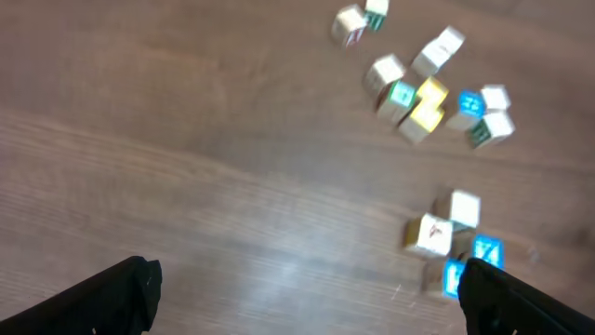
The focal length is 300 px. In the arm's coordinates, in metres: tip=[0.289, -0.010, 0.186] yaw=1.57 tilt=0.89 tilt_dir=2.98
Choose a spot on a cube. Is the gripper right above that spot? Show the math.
Cube: at (429, 235)
Spot straight below the gripper: (254, 291)
Gap right in the picture: about 0.159 m
Gap up in the picture: about 0.050 m
Picture right, in the arm's axes = (cos(yaw), sin(yaw)) = (cos(1.57), sin(1.57)) = (0.001, 1.000)
Picture up, in the arm's axes = (-sin(yaw), cos(yaw)) = (-1.000, 0.001)
Move = gap right * picture right + gap up * picture up = 0.159 * (0.001, 1.000) + 0.050 * (-1.000, 0.001) = (-0.050, 0.159) m
New position = tip + move = (0.289, -0.010) + (-0.050, 0.159) = (0.239, 0.149) m
Length of the move = sqrt((-0.050)^2 + 0.159^2) = 0.167 m
Lined up (within 0.02 m)? 0.167 >= 0.02, so no
